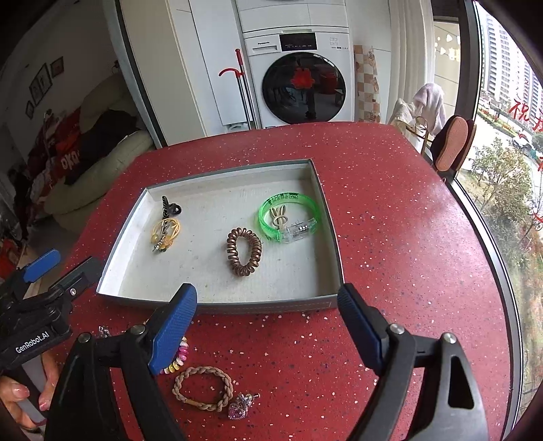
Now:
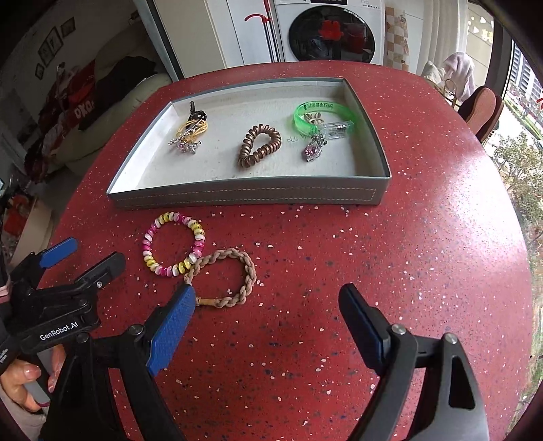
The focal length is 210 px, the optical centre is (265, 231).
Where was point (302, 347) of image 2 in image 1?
[272, 427]
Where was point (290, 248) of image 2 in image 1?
[258, 354]
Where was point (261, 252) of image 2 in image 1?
[234, 358]
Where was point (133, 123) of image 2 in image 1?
[114, 199]
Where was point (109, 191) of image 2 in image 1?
[97, 290]
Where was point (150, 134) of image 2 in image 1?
[129, 226]
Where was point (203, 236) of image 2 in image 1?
[185, 344]
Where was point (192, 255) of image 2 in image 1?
[178, 359]
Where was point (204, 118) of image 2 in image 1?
[178, 211]
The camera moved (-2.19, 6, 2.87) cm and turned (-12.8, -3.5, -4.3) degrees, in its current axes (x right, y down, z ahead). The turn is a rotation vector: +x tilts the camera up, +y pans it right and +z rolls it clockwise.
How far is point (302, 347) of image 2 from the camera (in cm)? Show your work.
Same point in image 1: (272, 427)
Lens distortion: too large to triangulate
Depth by eye ≈ 12.5 cm
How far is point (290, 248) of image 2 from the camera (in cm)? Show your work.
Same point in image 1: (258, 354)
Lens distortion: too large to triangulate
Depth by eye ≈ 16.1 cm
